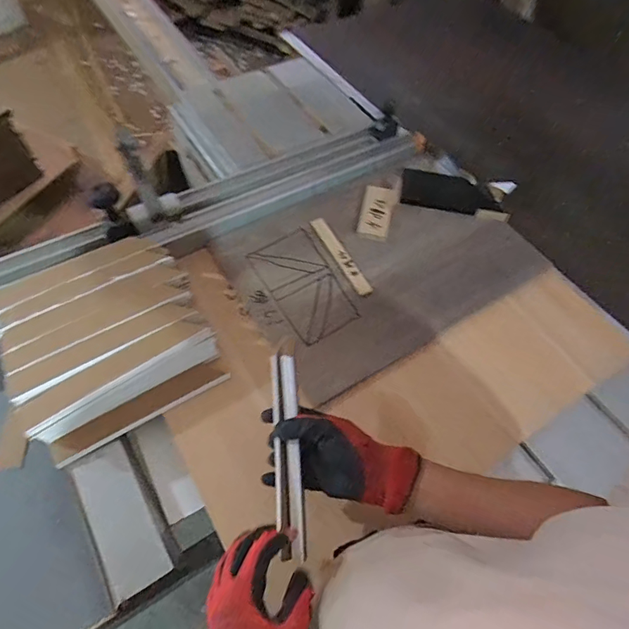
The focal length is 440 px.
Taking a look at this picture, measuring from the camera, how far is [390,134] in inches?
34.83

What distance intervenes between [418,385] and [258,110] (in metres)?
0.89

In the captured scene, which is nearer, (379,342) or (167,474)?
(167,474)

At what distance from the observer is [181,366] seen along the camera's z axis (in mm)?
626

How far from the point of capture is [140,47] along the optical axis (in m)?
1.39

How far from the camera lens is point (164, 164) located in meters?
1.52

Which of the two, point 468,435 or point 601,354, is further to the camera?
point 601,354

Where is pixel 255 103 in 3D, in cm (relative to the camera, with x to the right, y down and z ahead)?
(-16.0, -56.8, 117.7)

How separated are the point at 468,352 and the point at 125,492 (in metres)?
0.53

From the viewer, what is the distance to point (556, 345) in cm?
70.5

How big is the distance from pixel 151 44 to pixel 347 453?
1394mm

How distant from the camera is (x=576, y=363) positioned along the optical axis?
694 millimetres

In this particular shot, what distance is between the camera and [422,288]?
752mm

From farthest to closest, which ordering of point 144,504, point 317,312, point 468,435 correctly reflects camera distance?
point 317,312 → point 468,435 → point 144,504

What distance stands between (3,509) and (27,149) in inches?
67.29

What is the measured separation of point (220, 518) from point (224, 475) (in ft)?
0.18

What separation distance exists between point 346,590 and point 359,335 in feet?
1.18

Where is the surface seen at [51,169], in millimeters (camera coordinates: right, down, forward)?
(-1125, -618, 1863)

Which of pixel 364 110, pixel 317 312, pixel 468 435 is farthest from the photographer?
pixel 364 110

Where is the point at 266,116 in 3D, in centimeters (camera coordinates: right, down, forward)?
(-13.2, -54.0, 119.1)

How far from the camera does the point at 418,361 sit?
2.187ft

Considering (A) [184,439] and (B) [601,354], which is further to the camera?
(B) [601,354]

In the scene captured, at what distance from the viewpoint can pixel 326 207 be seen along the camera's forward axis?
79.4 cm
